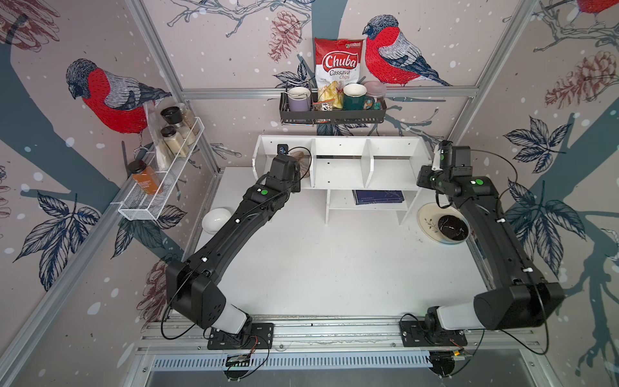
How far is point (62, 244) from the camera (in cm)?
52.3
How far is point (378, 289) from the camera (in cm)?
85.8
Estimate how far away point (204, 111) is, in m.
1.025
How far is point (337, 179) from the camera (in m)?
0.852
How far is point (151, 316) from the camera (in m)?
0.785
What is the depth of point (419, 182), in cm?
70.4
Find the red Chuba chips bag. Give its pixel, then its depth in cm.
(338, 60), 79.6 cm
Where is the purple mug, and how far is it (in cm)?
(298, 97), 81.6 cm
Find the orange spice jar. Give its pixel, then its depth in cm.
(143, 175), 66.5 cm
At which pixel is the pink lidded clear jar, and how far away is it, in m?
(377, 89), 0.863 m
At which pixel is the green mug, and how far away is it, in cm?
(354, 96), 80.8 cm
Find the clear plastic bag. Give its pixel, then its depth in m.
(153, 112), 0.738 m
